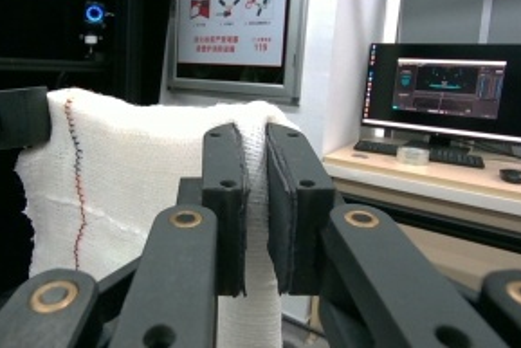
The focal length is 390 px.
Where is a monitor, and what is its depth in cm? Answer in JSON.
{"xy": [447, 91], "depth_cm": 150.1}
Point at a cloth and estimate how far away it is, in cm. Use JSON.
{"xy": [118, 154], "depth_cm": 15.5}
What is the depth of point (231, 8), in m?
1.54
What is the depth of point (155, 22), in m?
1.45
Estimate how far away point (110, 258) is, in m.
0.17
